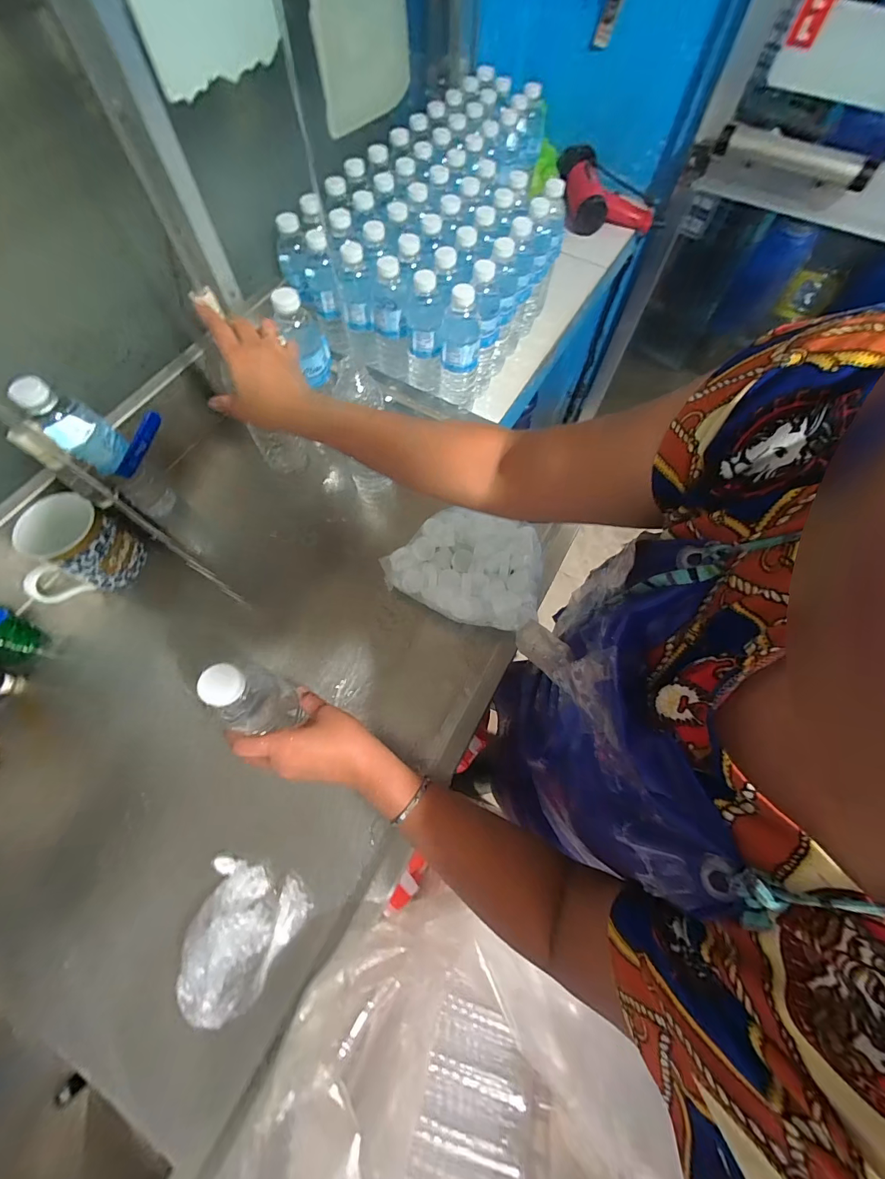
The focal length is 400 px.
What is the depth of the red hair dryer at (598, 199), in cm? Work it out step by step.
Endpoints: (565, 209), (653, 209)
True size: about 21.4 cm
Size in the image = 653 - 565 = 88 px
Depth = focal length * true size / size in the image = 400 * 21.4 / 88 = 97.3 cm
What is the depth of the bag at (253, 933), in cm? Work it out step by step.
Endpoints: (270, 867), (207, 1030)
True size: about 17.4 cm
Size in the image = sqrt((270 - 207)^2 + (1030 - 867)^2) = 175 px
Depth = focal length * true size / size in the image = 400 * 17.4 / 175 = 39.8 cm
